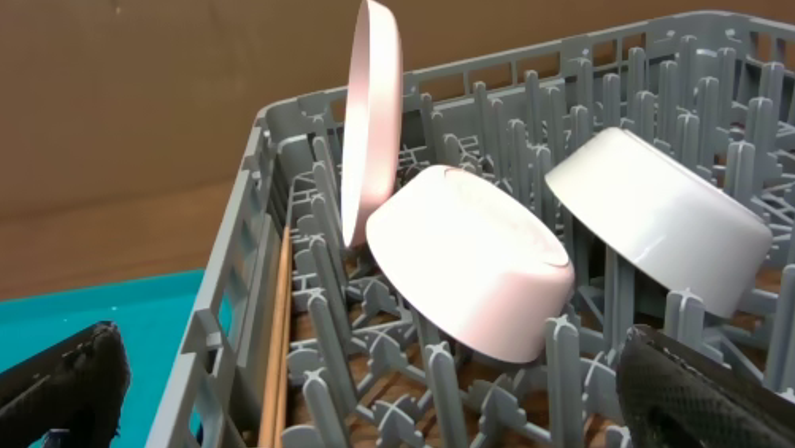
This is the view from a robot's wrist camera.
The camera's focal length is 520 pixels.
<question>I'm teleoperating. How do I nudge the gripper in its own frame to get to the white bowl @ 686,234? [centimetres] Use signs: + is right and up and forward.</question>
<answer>(14.5, -5.7, 13.0)</answer>
